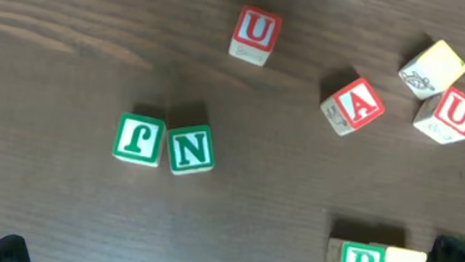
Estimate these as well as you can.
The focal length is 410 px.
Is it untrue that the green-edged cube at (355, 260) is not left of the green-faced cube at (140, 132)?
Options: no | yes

no

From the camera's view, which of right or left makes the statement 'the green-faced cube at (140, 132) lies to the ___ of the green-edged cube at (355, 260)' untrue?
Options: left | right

right

